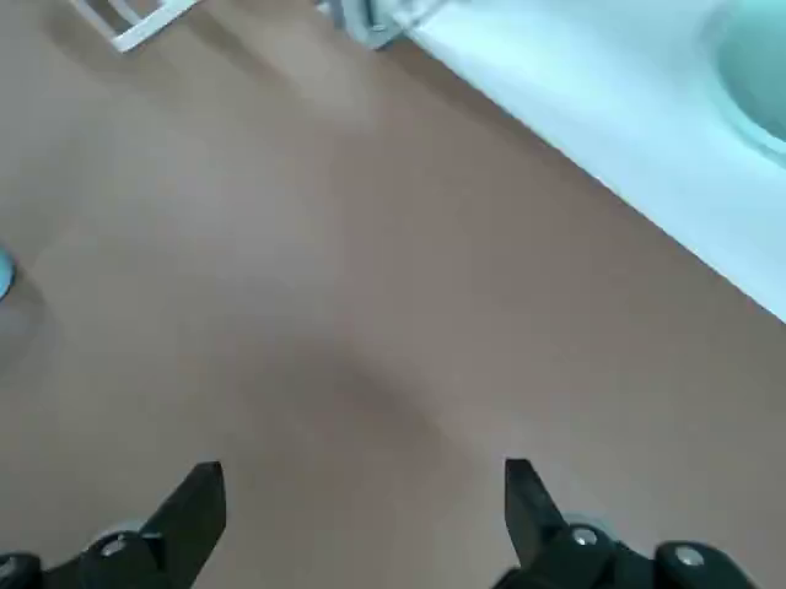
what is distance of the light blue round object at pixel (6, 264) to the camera approx. 367 mm
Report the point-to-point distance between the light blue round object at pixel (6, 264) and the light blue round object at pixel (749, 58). approx. 619 mm
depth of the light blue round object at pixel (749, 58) approx. 389 mm
